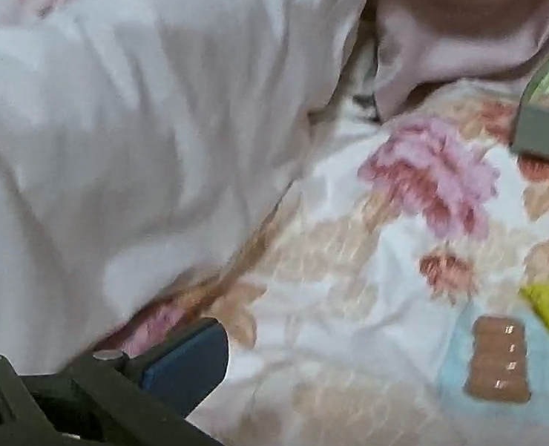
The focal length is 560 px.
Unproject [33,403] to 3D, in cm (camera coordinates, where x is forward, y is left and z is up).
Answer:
(8.3, 4.2, -3.0)

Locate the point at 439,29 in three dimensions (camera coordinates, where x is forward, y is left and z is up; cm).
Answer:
(48.6, -15.1, 18.4)

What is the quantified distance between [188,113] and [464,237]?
21.4 centimetres

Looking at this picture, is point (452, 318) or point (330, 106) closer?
point (452, 318)

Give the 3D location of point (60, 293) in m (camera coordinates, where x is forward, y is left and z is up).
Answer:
(0.227, 0.094, -0.031)

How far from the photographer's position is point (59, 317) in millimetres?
225

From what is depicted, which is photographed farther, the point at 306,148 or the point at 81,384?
the point at 306,148

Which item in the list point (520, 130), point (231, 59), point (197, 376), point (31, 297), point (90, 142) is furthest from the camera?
point (520, 130)

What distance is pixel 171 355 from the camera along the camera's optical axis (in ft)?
0.39

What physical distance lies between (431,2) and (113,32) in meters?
0.33

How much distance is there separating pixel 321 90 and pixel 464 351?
227 mm

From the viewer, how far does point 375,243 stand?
0.37 metres

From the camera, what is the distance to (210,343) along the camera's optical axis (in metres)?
0.13

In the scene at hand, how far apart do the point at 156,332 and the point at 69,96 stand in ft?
0.41

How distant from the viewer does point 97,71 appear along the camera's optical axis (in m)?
0.24

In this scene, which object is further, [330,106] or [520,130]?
[330,106]

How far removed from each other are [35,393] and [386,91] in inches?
17.86

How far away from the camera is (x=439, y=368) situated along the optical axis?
0.28 m

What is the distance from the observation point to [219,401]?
25.8 cm

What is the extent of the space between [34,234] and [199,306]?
0.12 meters

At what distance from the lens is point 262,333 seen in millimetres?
303

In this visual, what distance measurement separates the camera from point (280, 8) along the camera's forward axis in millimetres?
337

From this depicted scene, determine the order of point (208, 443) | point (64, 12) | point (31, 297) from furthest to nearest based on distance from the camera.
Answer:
1. point (64, 12)
2. point (31, 297)
3. point (208, 443)
